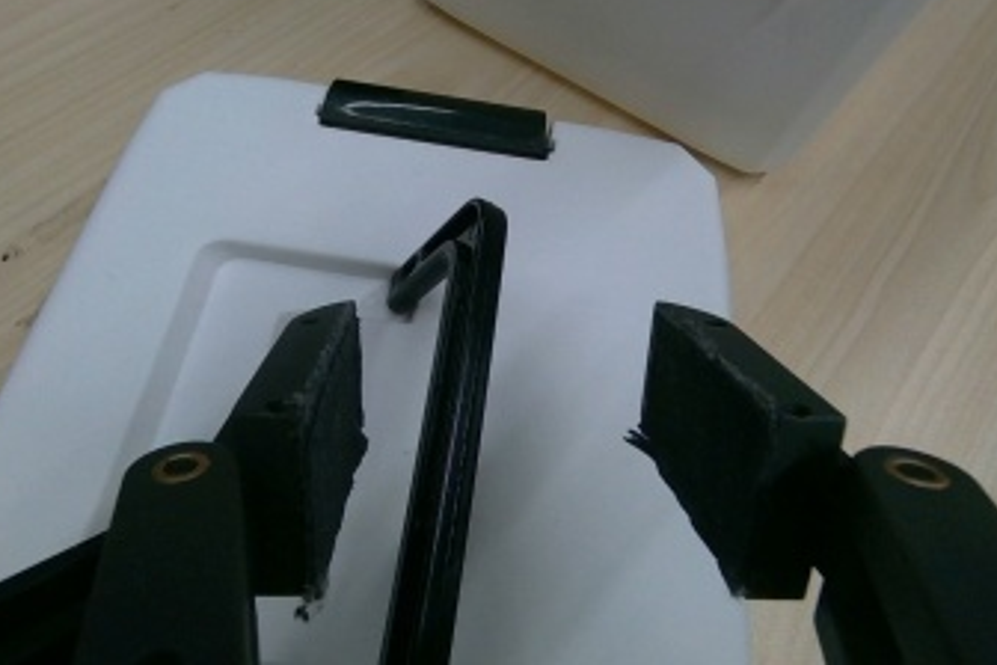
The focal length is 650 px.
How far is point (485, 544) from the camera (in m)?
0.14
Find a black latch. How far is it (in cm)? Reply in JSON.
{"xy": [437, 114], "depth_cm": 18.9}
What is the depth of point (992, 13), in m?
0.28
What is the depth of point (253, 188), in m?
0.18
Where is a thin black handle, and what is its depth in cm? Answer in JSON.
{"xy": [458, 399], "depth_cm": 8.8}
